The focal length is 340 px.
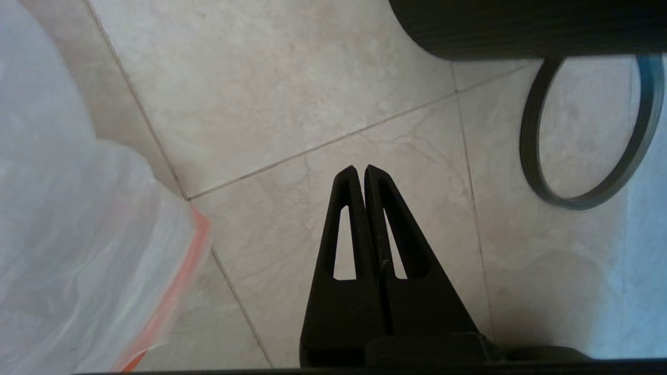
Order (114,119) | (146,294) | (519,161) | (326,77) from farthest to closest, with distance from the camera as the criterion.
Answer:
(519,161), (326,77), (114,119), (146,294)

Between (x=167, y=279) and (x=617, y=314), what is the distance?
29.17 inches

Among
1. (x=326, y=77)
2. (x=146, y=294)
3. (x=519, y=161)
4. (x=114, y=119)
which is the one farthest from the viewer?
(x=519, y=161)

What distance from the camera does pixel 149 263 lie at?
8.79 inches

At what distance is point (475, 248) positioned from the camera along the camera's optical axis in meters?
0.46

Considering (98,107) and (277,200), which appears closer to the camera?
(98,107)

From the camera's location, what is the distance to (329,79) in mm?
348

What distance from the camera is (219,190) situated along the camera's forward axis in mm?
330

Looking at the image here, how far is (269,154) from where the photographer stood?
0.34m

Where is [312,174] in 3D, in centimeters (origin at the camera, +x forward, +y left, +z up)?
(36.5, 2.3, 2.2)

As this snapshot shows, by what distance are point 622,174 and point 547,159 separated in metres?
0.15

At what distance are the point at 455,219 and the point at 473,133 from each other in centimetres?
11.0

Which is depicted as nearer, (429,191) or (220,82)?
(220,82)

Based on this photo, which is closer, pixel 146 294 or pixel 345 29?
pixel 146 294

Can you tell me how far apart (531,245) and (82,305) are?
526mm

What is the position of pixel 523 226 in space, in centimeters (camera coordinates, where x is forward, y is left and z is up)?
(47.8, -26.8, -4.5)

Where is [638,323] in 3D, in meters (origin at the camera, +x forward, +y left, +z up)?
(0.630, -0.568, -0.239)

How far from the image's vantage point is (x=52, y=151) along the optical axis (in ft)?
0.56

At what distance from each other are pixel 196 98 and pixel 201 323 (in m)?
0.23

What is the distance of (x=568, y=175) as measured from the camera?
1.602 ft

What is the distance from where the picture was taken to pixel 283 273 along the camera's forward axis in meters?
0.38

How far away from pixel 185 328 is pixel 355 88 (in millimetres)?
310

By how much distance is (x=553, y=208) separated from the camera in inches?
19.33
